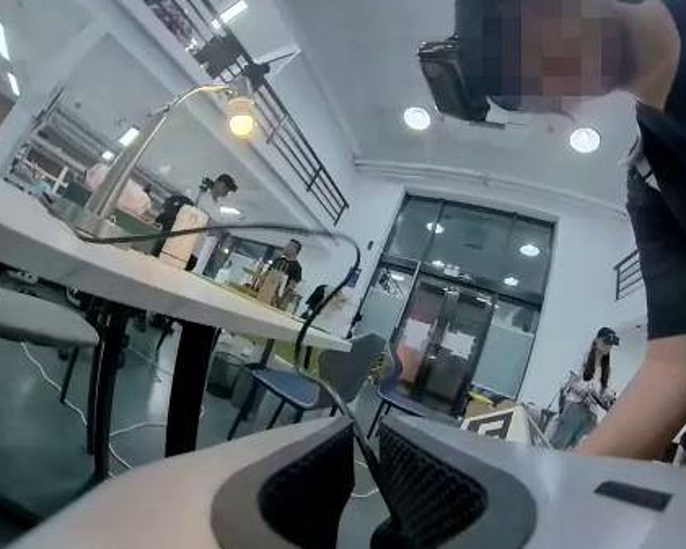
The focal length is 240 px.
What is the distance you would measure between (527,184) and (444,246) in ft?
6.76

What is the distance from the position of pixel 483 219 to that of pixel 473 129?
5.853ft

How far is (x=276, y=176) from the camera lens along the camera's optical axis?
3.68 m

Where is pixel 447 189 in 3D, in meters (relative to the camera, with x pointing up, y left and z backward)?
(1.813, -2.142, -4.805)

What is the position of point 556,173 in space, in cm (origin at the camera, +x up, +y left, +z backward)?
(206.3, -401.8, -363.3)

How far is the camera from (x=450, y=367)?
3.87 metres

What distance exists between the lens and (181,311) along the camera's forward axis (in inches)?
5.63

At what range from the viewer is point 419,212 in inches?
204.59

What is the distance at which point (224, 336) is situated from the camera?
2.42 metres

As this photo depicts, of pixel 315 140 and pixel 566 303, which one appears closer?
pixel 566 303

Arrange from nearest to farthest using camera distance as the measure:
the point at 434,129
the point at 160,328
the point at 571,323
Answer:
the point at 160,328
the point at 571,323
the point at 434,129

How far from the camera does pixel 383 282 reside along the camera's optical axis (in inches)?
191.50

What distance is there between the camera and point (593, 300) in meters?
2.98

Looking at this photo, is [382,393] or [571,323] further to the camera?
[571,323]

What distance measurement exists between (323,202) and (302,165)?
926 millimetres

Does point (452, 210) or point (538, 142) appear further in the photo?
point (452, 210)

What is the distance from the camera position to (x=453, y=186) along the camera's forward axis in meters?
4.77

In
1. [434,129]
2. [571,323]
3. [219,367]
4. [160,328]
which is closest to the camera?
[219,367]

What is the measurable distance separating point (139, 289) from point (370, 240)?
5053 mm

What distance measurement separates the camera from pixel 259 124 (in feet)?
11.15

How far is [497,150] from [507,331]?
11.330ft

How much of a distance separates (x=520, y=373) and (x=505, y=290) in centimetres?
151.8

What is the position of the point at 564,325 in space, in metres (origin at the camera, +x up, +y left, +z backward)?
(-0.766, -3.634, -3.098)
